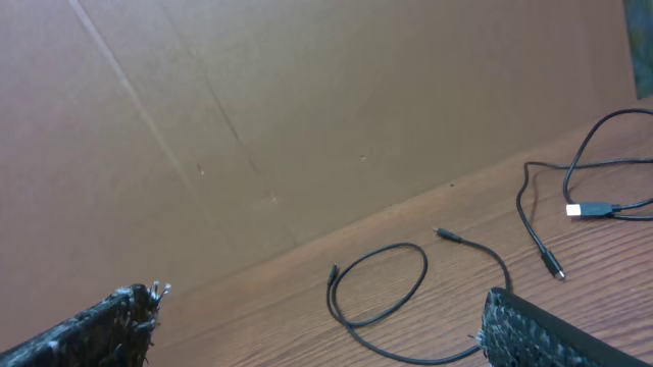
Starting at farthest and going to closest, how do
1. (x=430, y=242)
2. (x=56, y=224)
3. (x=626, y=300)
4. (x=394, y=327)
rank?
(x=56, y=224) > (x=430, y=242) > (x=394, y=327) > (x=626, y=300)

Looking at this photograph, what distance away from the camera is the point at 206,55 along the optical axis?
574 millimetres

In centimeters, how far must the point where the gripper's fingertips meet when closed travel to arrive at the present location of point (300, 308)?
42.1

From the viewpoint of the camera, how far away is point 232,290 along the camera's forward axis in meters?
0.645

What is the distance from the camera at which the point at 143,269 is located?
718 mm

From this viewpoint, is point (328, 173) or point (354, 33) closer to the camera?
point (354, 33)

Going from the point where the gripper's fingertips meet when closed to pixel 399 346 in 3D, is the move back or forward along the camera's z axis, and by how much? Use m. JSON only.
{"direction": "forward", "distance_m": 0.252}

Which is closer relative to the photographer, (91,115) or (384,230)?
(384,230)

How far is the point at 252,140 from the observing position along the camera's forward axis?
61.8 cm

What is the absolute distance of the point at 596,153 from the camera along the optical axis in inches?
19.00

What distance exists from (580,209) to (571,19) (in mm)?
340

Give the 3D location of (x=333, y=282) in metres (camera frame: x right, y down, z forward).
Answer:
(0.015, 0.154, 0.505)

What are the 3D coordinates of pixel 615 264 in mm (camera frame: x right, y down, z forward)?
(279, 79, 313)

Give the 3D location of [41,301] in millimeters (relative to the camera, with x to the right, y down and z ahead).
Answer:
(-653, 277, 759)

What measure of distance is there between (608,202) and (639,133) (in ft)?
0.591

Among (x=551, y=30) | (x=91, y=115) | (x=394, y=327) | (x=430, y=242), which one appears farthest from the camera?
(x=91, y=115)

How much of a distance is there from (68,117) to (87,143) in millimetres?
55

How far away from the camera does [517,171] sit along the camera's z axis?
0.538m

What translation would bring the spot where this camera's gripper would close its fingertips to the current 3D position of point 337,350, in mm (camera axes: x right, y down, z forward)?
(16, 160, 286)

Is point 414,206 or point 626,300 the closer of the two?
point 626,300

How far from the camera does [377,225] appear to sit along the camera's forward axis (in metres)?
0.598

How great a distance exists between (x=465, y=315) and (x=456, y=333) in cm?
2.5

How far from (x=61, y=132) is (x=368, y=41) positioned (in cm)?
59.9

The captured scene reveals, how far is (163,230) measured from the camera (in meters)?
0.686

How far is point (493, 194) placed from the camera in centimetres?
51.6

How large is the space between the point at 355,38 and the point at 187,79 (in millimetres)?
304

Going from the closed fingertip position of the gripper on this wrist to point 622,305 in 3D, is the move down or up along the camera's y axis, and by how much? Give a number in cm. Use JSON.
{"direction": "down", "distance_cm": 7.0}
